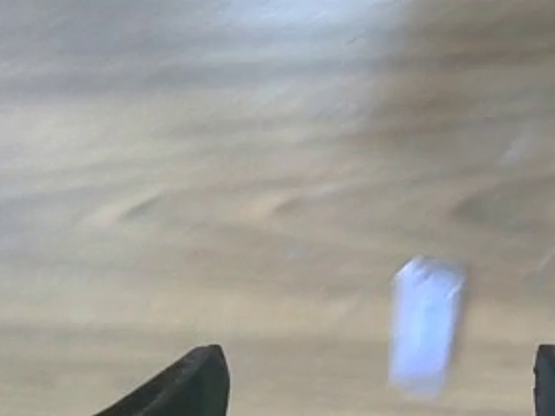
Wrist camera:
Give the range difference of point (121, 212) relative to point (252, 139). Measure in millimetres.
35
Looking at this photo, would you say point (450, 264) is nearer to the camera than point (379, 12)?
no
need distance point (121, 212) to point (379, 12)
Measure in millimetres.
99
Tell me the distance from the viewpoint to point (139, 145). Measure in millimetres.
199
How far away does point (54, 24) sit from the point where this was shot? Measure in millimetres.
185
Quick one: depth of point (522, 270)? Measure in millimetres.
176
